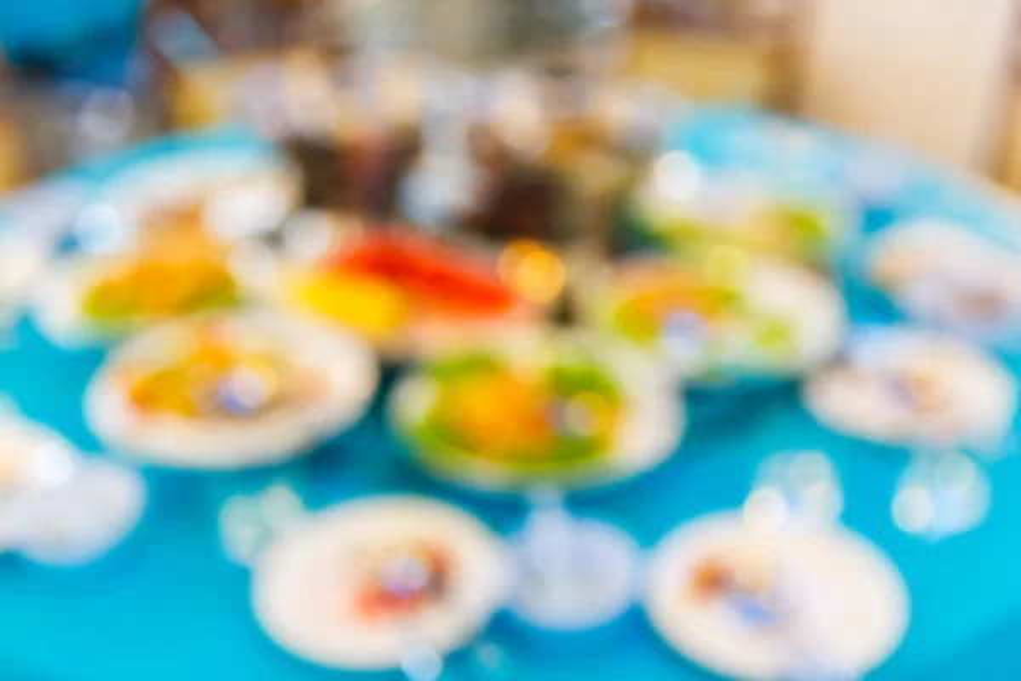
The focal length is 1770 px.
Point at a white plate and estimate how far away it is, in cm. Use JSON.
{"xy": [252, 433], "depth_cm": 159.4}
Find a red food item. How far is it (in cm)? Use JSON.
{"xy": [427, 273], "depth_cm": 180.2}
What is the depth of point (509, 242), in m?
1.89
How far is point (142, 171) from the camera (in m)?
2.15
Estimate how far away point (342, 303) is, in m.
1.76
